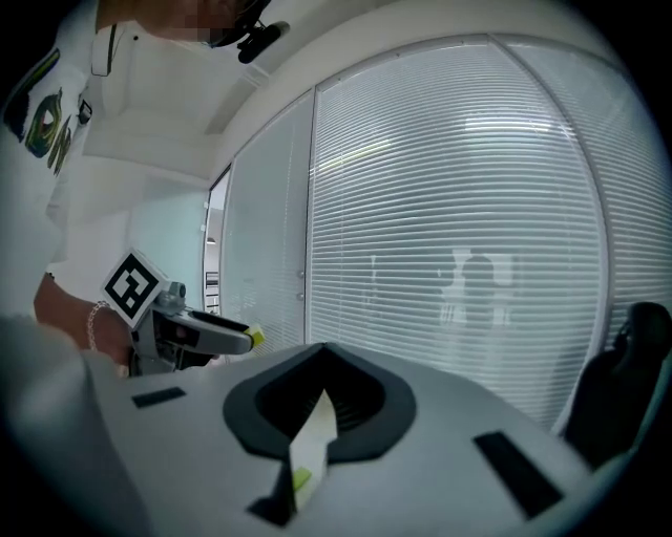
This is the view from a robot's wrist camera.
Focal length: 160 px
Pixel (341, 178) is how far from the camera?
=> roughly 59.3 cm
Find the distance between pixel (453, 214) and the camera.
=> roughly 38.0 cm
What is the depth value of pixel (347, 237)?
=> roughly 57.4 cm
Tell me which of pixel (201, 158) and pixel (236, 292) is more distant from the lens.
=> pixel (201, 158)
Does pixel (237, 208) appear deeper in the image than pixel (347, 300)?
=> yes
In the actual world, pixel (236, 292) is how far from pixel (201, 158)?
=> roughly 230.4 cm
